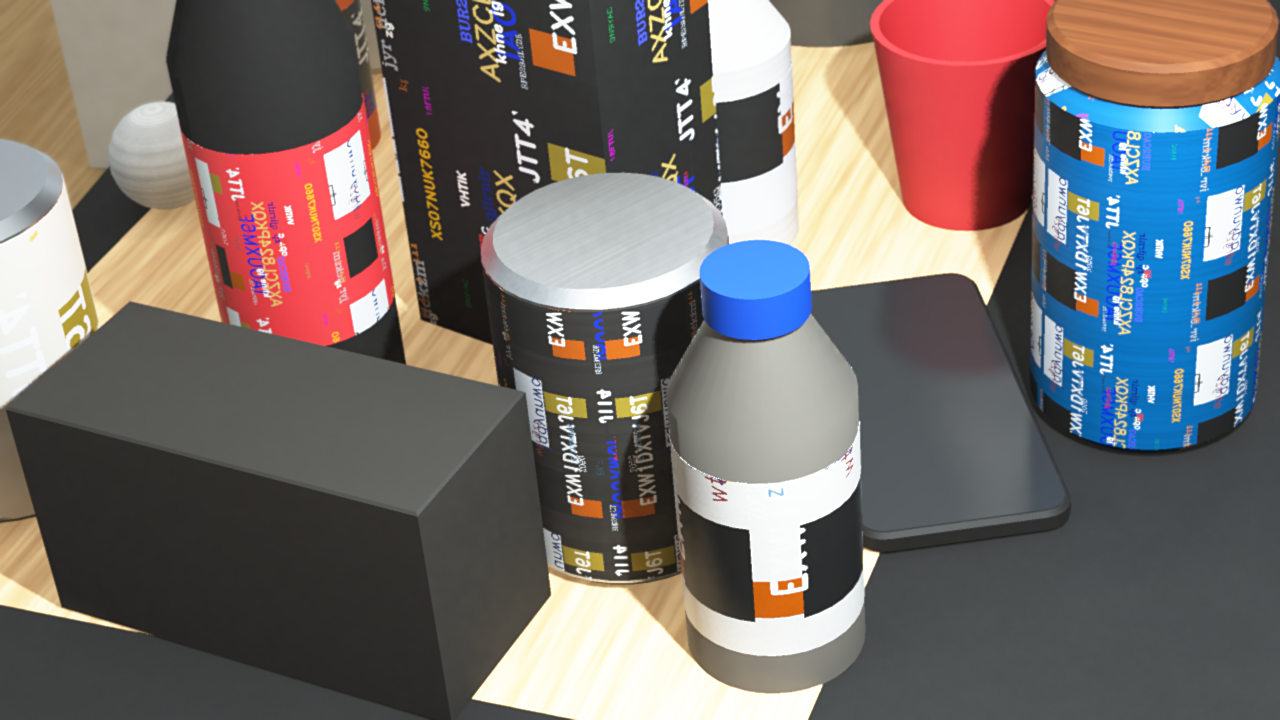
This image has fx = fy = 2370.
Q1. The cup at pixel [961, 105] from the ball at pixel [151, 157], distance? A rough figure will do.
A1. approx. 315 mm

Q2. Can I get the width of the bottle at pixel [767, 479]? A rough figure will do.
A2. approx. 53 mm

Q3. Of the two, the bottle at pixel [767, 479] and the cup at pixel [961, 105], which is closest to the camera?
A3. the bottle

Q4. I need to know which of the phone at pixel [939, 416] and the ball at pixel [151, 157] is farther from the camera.
A4. the ball

